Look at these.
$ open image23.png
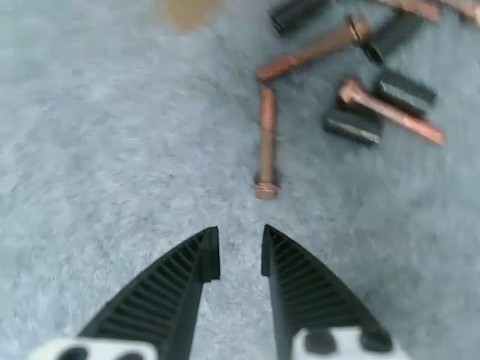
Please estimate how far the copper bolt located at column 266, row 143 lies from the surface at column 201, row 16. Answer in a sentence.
The segment joining the copper bolt located at column 266, row 143 and the surface at column 201, row 16 has a length of 10.0 cm.
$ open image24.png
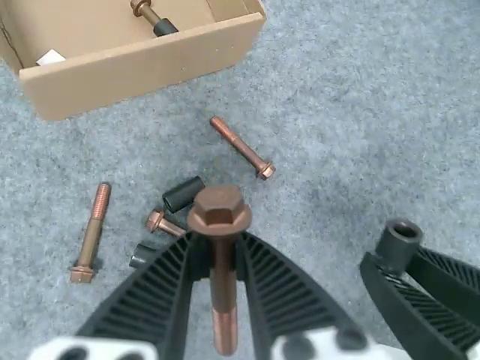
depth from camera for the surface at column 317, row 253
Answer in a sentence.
From the lens, the surface at column 317, row 253 is about 31.2 cm away.
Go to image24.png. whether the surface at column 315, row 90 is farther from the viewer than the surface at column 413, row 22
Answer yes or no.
No.
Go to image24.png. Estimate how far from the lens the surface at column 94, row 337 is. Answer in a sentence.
The camera's distance to the surface at column 94, row 337 comes out to 7.7 cm.
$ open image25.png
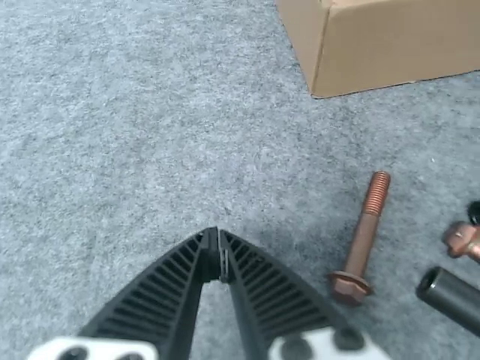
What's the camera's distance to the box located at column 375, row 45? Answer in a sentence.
Seen from the camera, the box located at column 375, row 45 lies at a depth of 19.2 cm.
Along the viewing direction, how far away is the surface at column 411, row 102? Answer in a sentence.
The distance from the camera to the surface at column 411, row 102 is 21.7 cm.
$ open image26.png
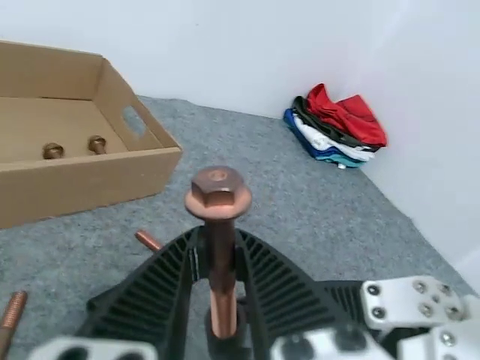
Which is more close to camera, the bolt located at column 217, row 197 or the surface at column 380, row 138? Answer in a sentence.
Between the bolt located at column 217, row 197 and the surface at column 380, row 138, the one that comes first in depth is the bolt located at column 217, row 197.
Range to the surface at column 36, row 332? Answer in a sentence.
By my estimate, the surface at column 36, row 332 is 23.3 cm from the camera.
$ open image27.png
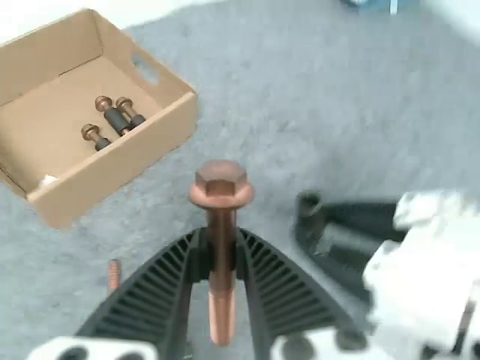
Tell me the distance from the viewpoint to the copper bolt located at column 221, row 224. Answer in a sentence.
The copper bolt located at column 221, row 224 sits 11.4 cm from the camera.
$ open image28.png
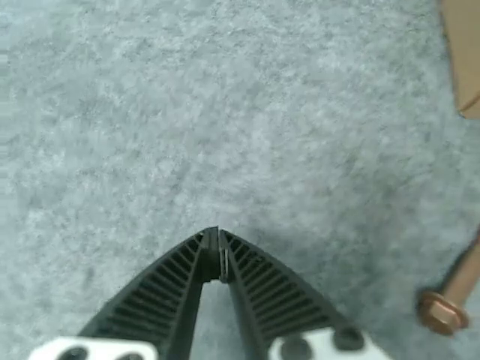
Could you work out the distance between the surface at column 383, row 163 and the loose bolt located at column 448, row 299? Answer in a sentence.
The estimated distance from the loose bolt located at column 448, row 299 to the surface at column 383, row 163 is 7.1 cm.
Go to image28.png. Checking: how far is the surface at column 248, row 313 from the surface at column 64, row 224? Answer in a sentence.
The straight-line distance between the surface at column 248, row 313 and the surface at column 64, row 224 is 11.7 cm.
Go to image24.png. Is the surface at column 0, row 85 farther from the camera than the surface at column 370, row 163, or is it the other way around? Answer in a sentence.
Between the surface at column 0, row 85 and the surface at column 370, row 163, the more distant from the lens is the surface at column 370, row 163.
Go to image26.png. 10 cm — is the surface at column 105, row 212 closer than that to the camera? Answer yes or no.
No.
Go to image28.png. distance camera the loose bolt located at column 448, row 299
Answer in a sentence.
The estimated depth of the loose bolt located at column 448, row 299 from the camera is 14.6 cm.
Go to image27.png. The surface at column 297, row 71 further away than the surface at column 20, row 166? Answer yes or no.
Yes.
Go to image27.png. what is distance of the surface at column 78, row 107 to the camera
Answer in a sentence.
The surface at column 78, row 107 sits 41.1 cm from the camera.
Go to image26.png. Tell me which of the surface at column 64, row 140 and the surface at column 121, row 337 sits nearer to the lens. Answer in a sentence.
Looking at the surface at column 64, row 140 and the surface at column 121, row 337, what sits nearer the lens is the surface at column 121, row 337.
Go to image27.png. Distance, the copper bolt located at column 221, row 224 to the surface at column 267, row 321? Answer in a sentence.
Measured in 3D, the distance from the copper bolt located at column 221, row 224 to the surface at column 267, row 321 is 3.8 cm.
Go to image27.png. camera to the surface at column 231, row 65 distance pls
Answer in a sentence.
The photo places the surface at column 231, row 65 at a depth of 48.6 cm.
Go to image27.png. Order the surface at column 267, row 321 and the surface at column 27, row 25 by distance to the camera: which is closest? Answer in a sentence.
The nearer to the camera, of the surface at column 267, row 321 and the surface at column 27, row 25, is the surface at column 267, row 321.
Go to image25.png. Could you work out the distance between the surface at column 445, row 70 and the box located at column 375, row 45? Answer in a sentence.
Taking depth into account, the surface at column 445, row 70 and the box located at column 375, row 45 are 6.5 cm apart.
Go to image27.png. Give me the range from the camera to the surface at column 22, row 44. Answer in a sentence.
The surface at column 22, row 44 sits 37.3 cm from the camera.
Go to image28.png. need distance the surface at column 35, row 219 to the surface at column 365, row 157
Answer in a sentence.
The direct distance between the surface at column 35, row 219 and the surface at column 365, row 157 works out to 17.1 cm.
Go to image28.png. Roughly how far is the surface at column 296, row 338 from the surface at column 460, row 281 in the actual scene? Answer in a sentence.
The 3D distance between the surface at column 296, row 338 and the surface at column 460, row 281 comes to 11.4 cm.
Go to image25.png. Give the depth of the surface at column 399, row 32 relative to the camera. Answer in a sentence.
The estimated depth of the surface at column 399, row 32 from the camera is 18.6 cm.
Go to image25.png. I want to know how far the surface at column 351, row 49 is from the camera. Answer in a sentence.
The distance from the camera to the surface at column 351, row 49 is 19.1 cm.
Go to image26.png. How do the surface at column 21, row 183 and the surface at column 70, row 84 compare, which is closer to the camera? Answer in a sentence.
For the surface at column 21, row 183 versus the surface at column 70, row 84, closer to the camera is the surface at column 21, row 183.
